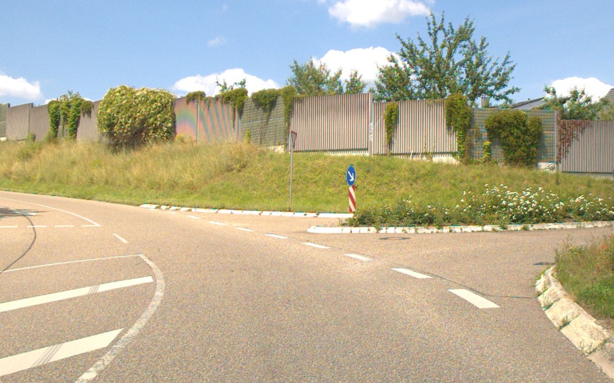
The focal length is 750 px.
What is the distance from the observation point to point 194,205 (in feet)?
112

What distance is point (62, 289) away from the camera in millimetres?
11028

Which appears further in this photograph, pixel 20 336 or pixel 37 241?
pixel 37 241

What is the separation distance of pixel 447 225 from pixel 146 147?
112 feet

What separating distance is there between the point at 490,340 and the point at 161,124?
1856 inches

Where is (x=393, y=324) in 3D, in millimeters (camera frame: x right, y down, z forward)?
(902, 1324, 7768)

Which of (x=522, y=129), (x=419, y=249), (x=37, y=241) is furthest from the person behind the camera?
(x=522, y=129)

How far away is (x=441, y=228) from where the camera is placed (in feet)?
70.6

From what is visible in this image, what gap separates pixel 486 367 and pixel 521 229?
54.3 ft

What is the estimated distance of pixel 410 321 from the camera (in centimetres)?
786

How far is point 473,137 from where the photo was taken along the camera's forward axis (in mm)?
37931

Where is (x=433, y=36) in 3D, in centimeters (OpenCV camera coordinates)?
(763, -891, 4459)

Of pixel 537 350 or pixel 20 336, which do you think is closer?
pixel 537 350

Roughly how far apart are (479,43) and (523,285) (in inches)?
1455

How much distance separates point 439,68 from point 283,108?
30.2 ft

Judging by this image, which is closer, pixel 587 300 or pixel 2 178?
pixel 587 300

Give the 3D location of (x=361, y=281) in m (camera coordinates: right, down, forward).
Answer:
(0.81, 1.28, 11.09)

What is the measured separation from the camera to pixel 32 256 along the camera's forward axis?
15.9 meters

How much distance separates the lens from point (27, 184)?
5867 centimetres

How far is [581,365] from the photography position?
597 centimetres

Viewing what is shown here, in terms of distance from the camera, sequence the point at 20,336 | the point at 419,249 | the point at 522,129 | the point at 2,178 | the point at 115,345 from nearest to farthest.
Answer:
the point at 115,345 < the point at 20,336 < the point at 419,249 < the point at 522,129 < the point at 2,178

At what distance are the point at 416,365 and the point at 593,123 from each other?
35.2 meters

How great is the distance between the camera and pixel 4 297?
10.3m
